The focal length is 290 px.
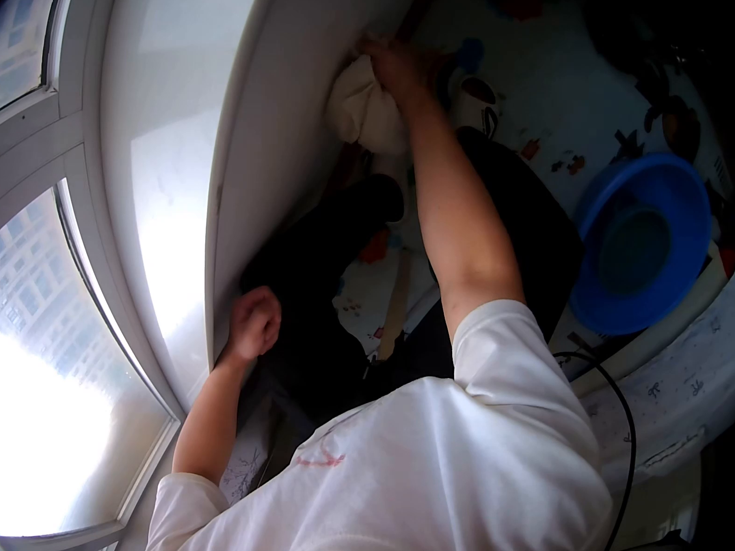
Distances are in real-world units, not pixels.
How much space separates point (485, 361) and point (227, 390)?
1.034 ft

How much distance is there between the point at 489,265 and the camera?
24.8cm

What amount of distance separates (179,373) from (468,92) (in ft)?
3.105

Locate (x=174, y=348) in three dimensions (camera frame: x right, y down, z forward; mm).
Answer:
(-402, 154, 482)

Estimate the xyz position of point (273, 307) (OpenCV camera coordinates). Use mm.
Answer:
(-114, 39, 333)

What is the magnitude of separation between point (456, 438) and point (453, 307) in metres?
0.120

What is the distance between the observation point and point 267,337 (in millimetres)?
345

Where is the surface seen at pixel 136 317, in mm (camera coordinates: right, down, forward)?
(-322, 58, 298)

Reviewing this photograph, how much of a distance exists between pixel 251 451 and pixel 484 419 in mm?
1098

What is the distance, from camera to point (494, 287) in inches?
9.20

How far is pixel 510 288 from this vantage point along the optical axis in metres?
0.230

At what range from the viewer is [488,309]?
21.7 cm

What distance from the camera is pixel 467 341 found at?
0.704 ft

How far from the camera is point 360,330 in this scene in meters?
1.100

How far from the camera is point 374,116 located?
0.316 m

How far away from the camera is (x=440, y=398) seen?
20.8cm
